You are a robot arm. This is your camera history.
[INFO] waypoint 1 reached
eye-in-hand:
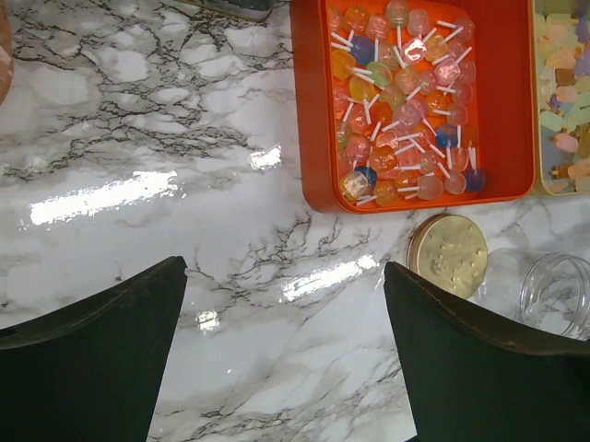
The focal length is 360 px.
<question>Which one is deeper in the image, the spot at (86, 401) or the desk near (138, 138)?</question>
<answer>The desk near (138, 138)</answer>
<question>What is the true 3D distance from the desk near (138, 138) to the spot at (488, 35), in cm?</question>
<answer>31 centimetres</answer>
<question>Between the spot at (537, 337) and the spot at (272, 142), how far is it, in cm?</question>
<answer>23 centimetres</answer>
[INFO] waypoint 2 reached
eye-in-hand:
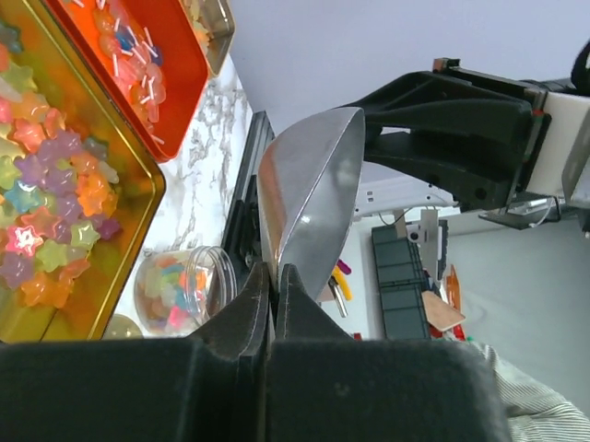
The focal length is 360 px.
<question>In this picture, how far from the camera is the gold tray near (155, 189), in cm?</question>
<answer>30 centimetres</answer>
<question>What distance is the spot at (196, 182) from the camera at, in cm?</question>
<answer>47 centimetres</answer>
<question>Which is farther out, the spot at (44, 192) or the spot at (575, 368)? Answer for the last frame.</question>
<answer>The spot at (575, 368)</answer>
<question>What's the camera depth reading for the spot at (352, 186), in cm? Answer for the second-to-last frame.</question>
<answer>29 centimetres</answer>
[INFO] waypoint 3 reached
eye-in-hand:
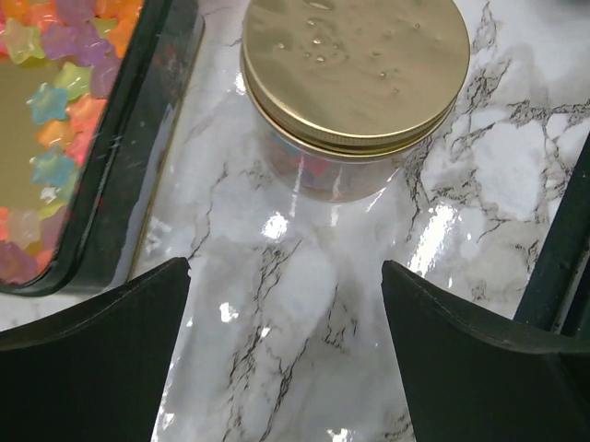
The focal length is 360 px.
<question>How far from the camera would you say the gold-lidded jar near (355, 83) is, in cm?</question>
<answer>12 centimetres</answer>
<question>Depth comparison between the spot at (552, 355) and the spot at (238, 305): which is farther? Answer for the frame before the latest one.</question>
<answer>The spot at (552, 355)</answer>
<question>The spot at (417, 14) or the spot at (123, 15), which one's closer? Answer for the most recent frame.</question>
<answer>The spot at (417, 14)</answer>
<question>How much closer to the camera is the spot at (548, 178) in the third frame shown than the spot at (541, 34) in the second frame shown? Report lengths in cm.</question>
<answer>48 centimetres</answer>
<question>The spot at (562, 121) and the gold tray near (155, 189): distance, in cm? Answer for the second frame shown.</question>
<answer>28 centimetres</answer>
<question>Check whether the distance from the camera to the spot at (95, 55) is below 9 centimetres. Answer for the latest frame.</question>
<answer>No</answer>
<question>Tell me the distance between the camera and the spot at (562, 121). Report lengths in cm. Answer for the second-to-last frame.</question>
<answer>20 centimetres</answer>
